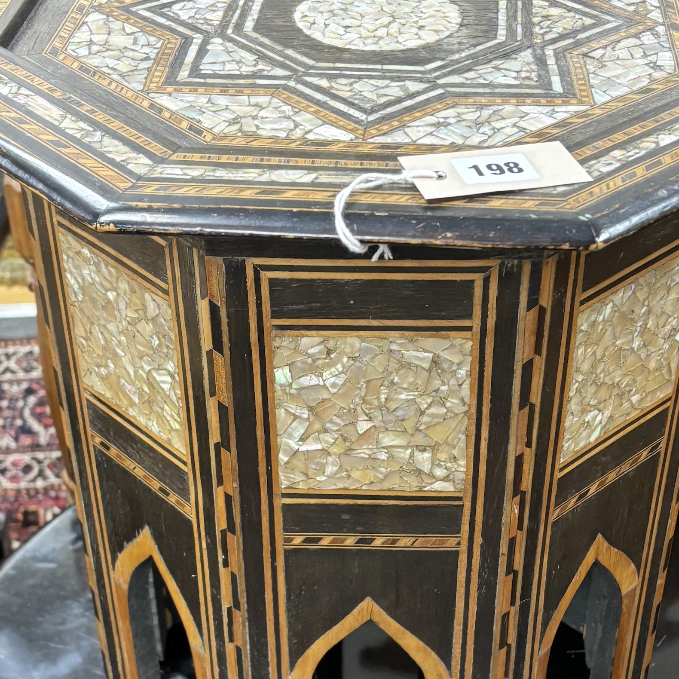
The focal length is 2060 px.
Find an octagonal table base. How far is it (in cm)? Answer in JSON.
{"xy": [377, 505], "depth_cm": 97.3}
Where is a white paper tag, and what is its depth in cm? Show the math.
Position in the image: (495, 170)
Endpoints: (408, 170), (579, 165)
Span in the image = sqrt((579 - 408)^2 + (170 - 165)^2) = 171 px
Actual span: about 7.3 cm
Distance = focal length * actual span / span in the image = 2060 * 7.3 / 171 = 87.9 cm
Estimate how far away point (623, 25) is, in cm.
102.8
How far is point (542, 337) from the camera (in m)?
0.92
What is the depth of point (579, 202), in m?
0.86
